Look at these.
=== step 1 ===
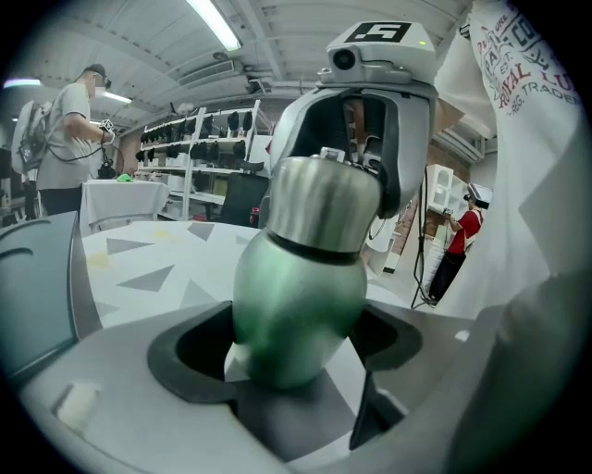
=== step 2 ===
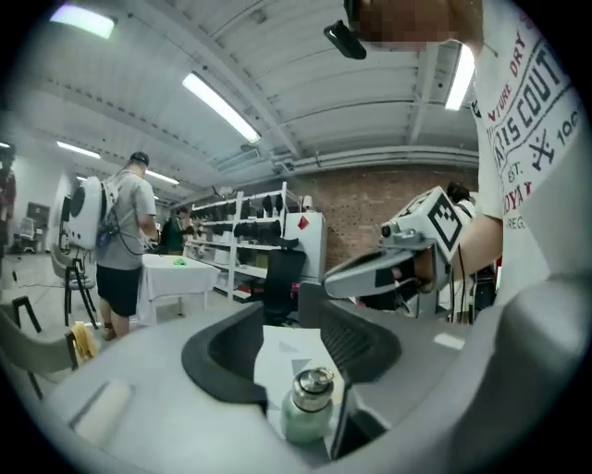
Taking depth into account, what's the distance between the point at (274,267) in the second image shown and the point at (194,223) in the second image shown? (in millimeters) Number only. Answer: 2814
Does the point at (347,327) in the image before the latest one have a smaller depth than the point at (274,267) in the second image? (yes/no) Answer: yes
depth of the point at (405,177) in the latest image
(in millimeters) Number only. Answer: 1871
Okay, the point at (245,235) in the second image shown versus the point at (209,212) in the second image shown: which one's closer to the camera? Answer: point at (245,235) in the second image shown
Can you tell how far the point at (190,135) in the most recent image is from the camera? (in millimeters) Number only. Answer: 1962
